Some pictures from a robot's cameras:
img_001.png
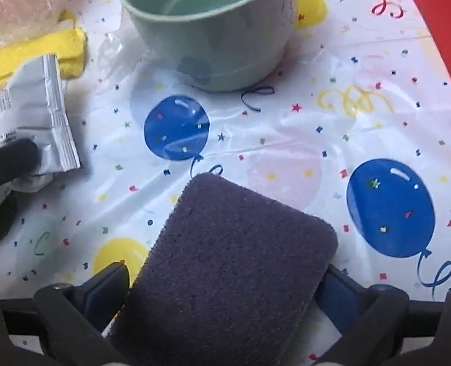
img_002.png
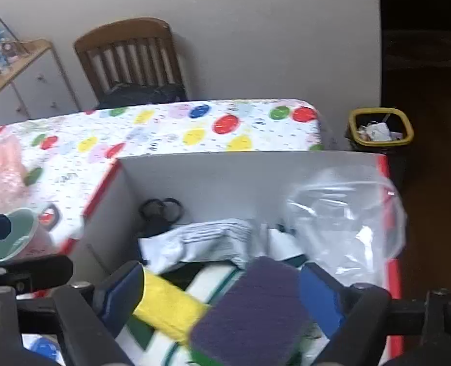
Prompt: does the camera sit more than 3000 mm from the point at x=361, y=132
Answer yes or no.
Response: no

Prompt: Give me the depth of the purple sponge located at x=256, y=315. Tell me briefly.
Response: Maybe 253 mm.

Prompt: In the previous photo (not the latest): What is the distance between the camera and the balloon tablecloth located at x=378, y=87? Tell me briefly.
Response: Close to 191 mm.

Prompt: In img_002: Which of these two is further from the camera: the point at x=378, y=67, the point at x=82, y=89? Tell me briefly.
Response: The point at x=82, y=89, I'd say.

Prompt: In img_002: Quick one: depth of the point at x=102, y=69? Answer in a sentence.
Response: It's 1390 mm away.

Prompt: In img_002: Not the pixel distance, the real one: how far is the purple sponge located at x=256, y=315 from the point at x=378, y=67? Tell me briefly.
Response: Around 1258 mm.

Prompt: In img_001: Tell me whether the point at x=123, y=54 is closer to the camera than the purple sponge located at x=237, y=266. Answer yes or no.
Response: no

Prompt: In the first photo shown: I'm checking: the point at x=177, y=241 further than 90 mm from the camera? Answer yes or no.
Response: yes

